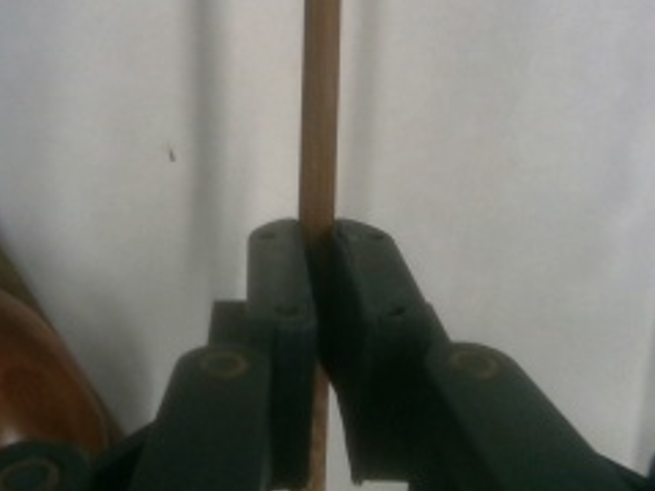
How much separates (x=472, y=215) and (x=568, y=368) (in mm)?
54

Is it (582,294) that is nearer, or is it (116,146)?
(116,146)

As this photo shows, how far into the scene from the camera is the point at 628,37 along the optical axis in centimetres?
16.4

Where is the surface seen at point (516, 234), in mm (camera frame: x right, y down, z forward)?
(49, -3, 164)

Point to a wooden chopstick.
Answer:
(319, 64)

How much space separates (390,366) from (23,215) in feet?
0.310

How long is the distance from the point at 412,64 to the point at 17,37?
91mm

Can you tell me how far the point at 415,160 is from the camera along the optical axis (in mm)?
152

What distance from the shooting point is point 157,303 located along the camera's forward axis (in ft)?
0.453

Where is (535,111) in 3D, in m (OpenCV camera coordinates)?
(0.053, -0.035, 0.159)

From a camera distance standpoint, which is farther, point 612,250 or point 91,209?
point 612,250

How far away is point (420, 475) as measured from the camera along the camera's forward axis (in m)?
0.070

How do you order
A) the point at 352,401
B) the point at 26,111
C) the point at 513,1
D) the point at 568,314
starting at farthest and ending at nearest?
the point at 568,314 → the point at 513,1 → the point at 26,111 → the point at 352,401

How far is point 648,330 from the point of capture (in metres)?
0.182

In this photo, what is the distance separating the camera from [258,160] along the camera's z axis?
5.51 inches

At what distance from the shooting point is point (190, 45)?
13.1cm

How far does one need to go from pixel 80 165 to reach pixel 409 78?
0.081m

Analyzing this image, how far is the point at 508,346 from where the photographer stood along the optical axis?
0.554ft
